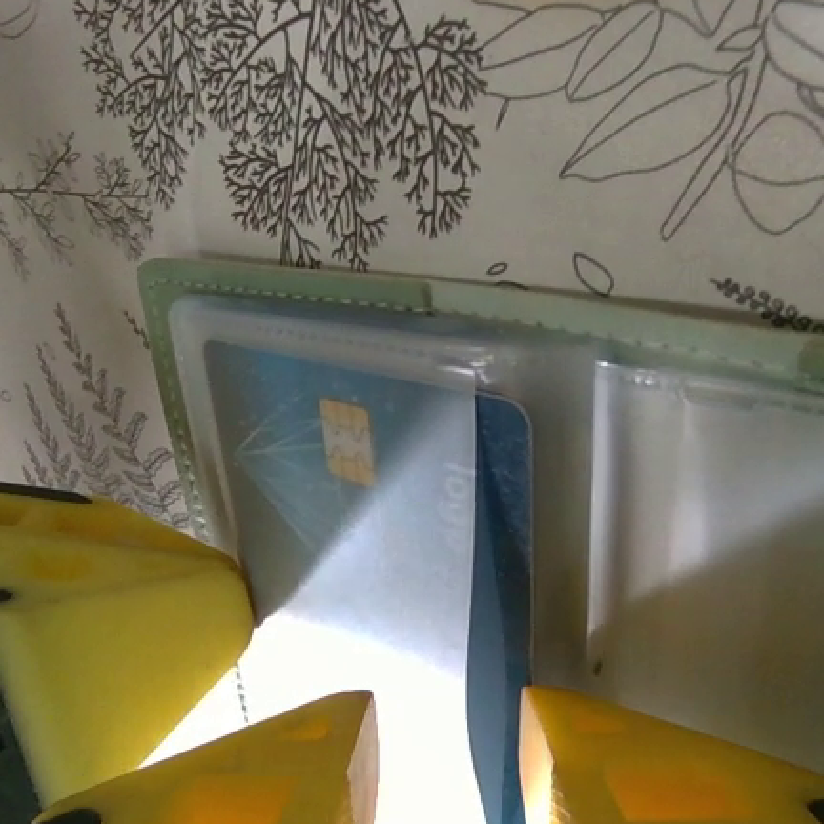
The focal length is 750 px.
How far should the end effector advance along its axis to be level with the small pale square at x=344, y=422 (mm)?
16 millimeters

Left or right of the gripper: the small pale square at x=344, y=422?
left

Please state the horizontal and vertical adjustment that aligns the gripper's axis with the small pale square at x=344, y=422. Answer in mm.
13 millimeters left, 34 millimeters up

